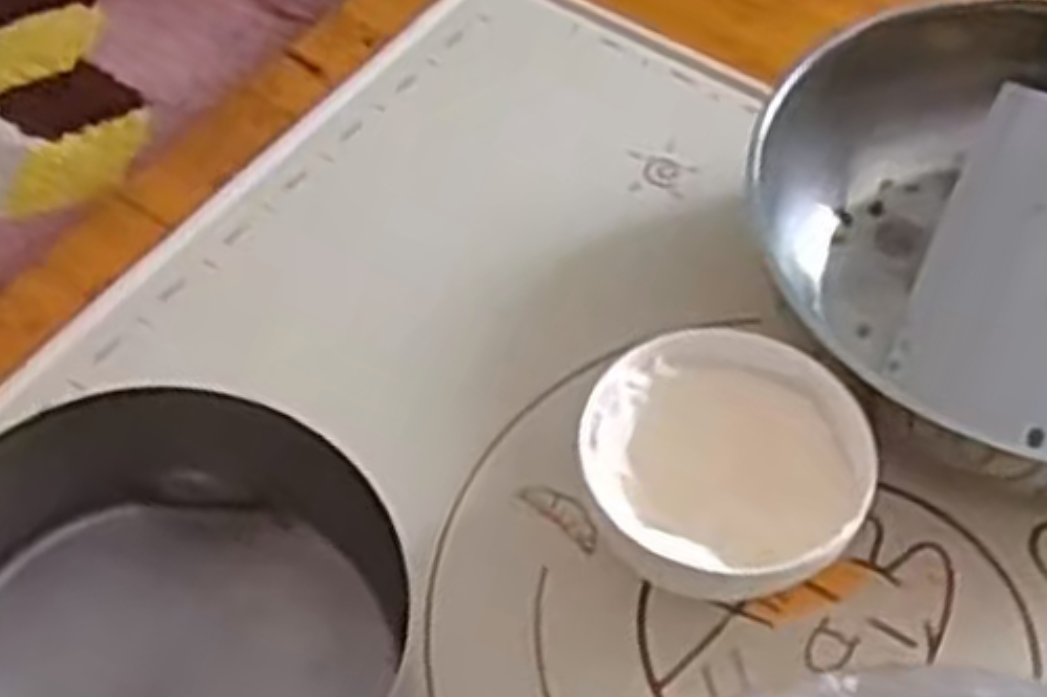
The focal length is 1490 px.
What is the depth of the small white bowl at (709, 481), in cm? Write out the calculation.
Opposite edges: (577, 460), (877, 460)
True size ≈ 13.7 cm
Size in pixels = 877 − 577 = 300 px
Distance from the camera = focal length × true size / size in pixels = 1490 × 13.7 / 300 = 68.0 cm
